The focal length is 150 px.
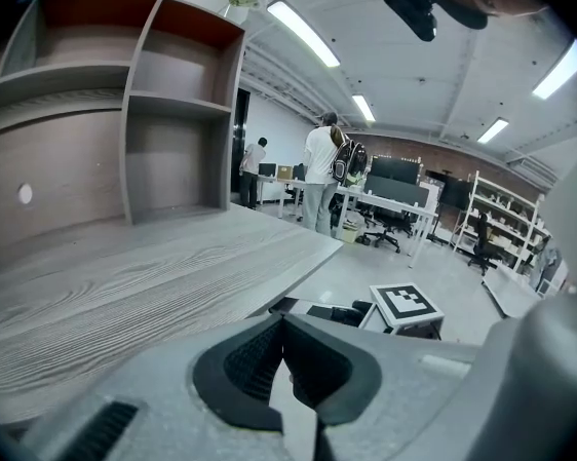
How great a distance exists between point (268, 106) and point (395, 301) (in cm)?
447.6

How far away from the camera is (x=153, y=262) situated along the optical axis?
15.7 cm

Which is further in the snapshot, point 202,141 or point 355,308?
point 202,141

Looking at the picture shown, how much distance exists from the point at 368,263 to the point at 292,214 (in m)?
2.16

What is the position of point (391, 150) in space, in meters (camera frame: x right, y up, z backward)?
(3.165, 2.480, -4.004)

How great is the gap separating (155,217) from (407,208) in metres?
2.21

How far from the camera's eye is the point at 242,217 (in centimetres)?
38.0

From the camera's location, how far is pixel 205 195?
46.2 cm

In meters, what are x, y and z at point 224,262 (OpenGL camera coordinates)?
(-0.082, -0.041, -0.187)

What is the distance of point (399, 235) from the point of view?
3.11 m

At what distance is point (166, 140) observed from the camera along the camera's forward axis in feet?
1.07

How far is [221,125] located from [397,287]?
1.718 feet

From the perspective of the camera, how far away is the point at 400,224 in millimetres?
2259

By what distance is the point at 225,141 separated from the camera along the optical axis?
37.4 cm

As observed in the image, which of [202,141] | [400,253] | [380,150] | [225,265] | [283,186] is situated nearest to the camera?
[225,265]

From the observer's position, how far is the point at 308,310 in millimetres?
154

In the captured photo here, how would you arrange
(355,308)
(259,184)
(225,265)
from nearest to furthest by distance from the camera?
(355,308)
(225,265)
(259,184)

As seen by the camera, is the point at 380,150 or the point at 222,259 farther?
the point at 380,150

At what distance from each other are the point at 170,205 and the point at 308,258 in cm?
43.4

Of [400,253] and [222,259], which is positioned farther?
[400,253]

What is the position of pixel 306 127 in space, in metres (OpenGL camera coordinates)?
(0.586, 3.282, -4.455)

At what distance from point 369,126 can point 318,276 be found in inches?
202.18

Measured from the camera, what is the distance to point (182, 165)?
1.264 feet
